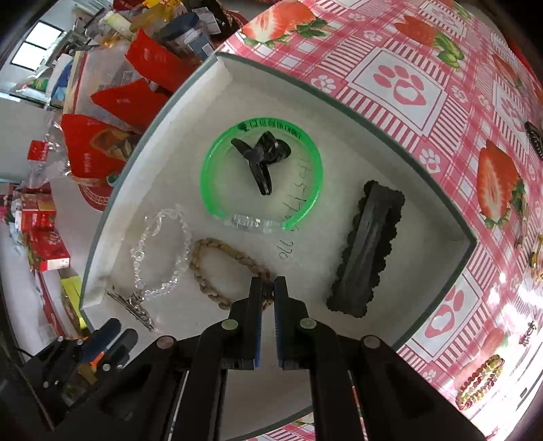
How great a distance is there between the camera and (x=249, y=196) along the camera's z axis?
131 mm

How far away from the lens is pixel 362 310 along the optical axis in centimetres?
11.3

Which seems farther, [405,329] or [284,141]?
[284,141]

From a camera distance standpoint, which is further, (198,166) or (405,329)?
(198,166)

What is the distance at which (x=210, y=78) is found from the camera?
0.120 m

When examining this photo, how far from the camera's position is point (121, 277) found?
0.555ft

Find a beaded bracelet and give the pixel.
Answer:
(479, 389)

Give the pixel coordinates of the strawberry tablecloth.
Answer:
(424, 84)

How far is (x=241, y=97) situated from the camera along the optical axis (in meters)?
0.133

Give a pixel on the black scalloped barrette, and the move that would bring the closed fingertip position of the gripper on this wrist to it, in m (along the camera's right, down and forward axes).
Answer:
(369, 247), offset (0.059, -0.027, -0.018)

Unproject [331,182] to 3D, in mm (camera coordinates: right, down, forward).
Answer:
(39, -29, 119)

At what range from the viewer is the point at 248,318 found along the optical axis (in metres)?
0.094

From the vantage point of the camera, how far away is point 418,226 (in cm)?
10.7

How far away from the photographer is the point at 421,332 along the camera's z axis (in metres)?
0.109

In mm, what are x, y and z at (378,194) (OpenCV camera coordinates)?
(64, -21, 105)

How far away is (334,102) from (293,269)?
0.101 meters

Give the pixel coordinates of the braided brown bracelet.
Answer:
[217, 265]

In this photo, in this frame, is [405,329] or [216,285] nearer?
[405,329]

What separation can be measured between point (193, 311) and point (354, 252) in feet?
0.399

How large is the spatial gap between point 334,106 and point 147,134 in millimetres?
126

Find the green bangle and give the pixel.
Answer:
(261, 176)

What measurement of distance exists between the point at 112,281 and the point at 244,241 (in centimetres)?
16.3
